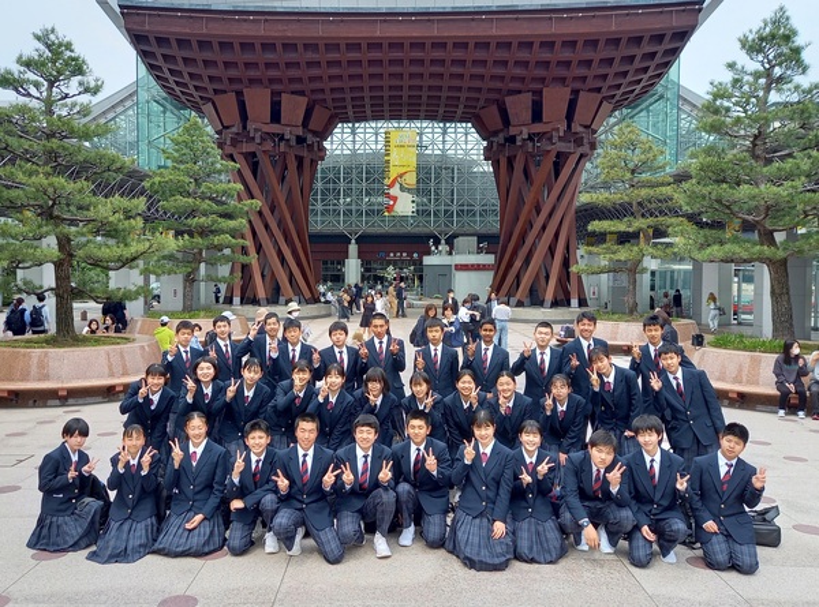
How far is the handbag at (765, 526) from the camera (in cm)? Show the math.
Edge pixels: (772, 504), (772, 547)
Real span ~ 34.5 cm
Span in the image = 547 - 504 = 43 px
Focal length ~ 620 px
Distance = focal length * real span / span in the image = 620 * 34.5 / 43 = 497.4 cm
